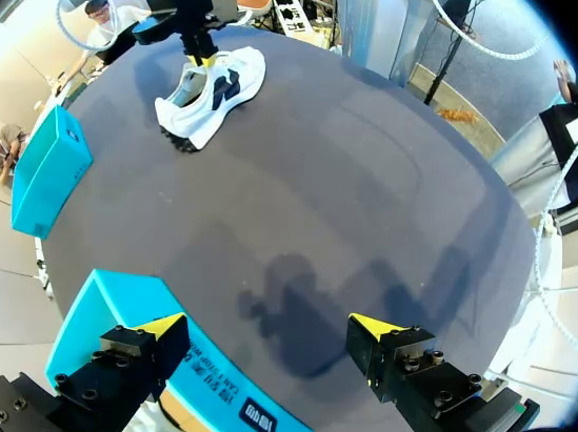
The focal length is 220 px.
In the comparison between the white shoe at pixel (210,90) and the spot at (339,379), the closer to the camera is the spot at (339,379).
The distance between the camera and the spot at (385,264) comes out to 12 in.
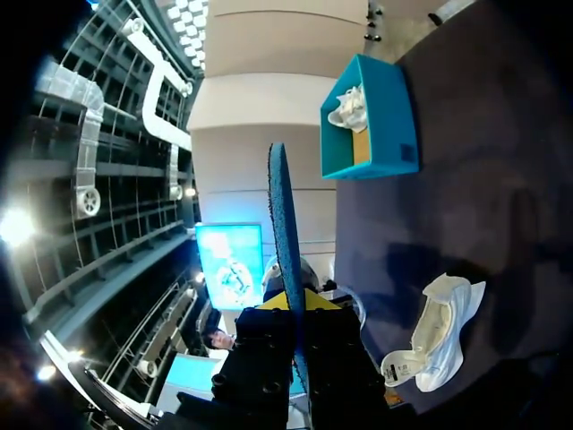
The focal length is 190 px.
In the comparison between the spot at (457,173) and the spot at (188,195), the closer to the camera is the spot at (457,173).
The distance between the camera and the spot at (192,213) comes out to 237 in.
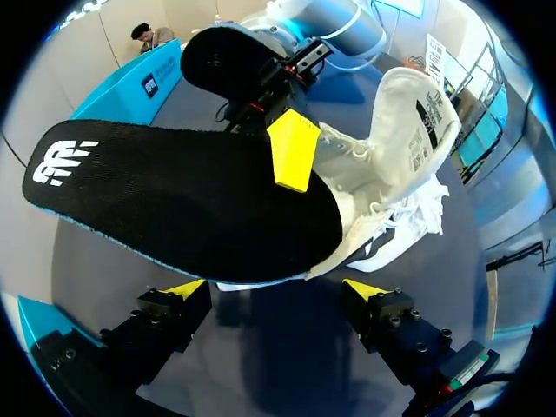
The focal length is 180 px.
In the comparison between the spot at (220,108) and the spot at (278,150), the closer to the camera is the spot at (278,150).
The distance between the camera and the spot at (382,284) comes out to 7 in.
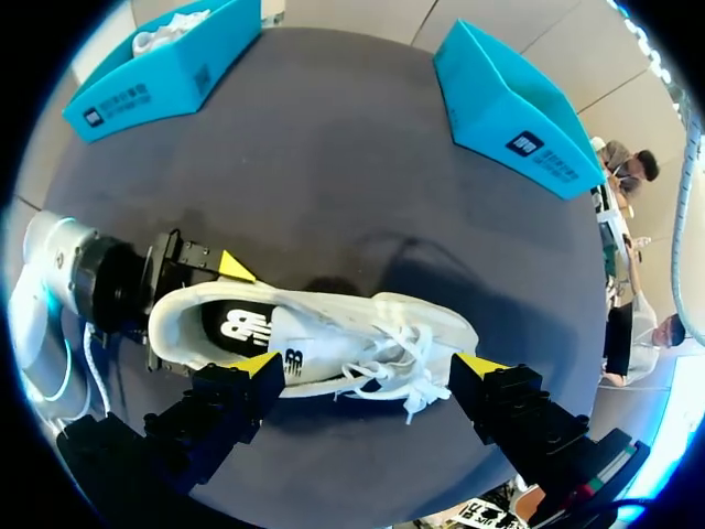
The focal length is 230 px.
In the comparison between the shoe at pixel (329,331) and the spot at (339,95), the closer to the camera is the shoe at pixel (329,331).
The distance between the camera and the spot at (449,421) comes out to 10 in.
